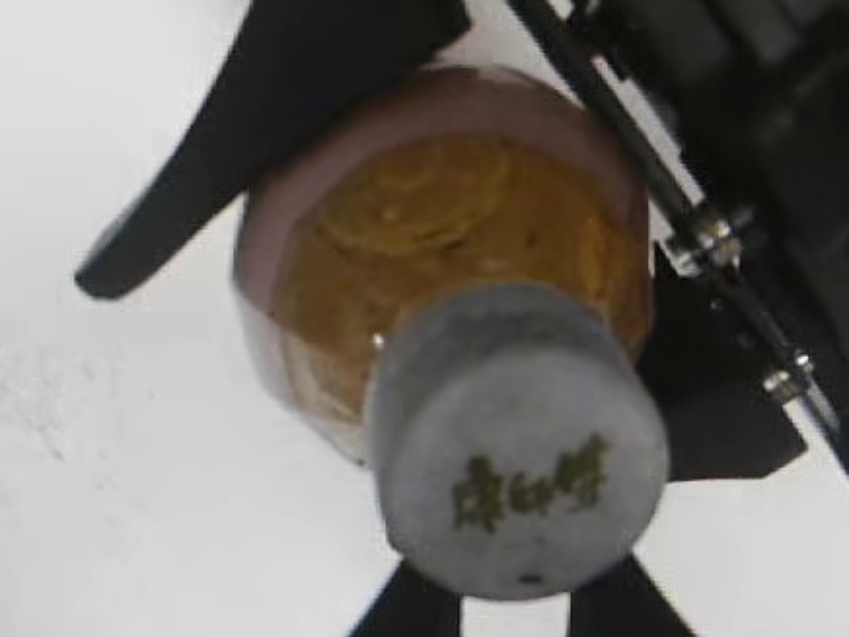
The grey-white cap width? Reply in plain English. -> The grey-white cap has a width of 2.7 cm.
what depth is the grey-white cap at
Reply in plain English. -> The grey-white cap appears at a camera distance of 8.9 cm.
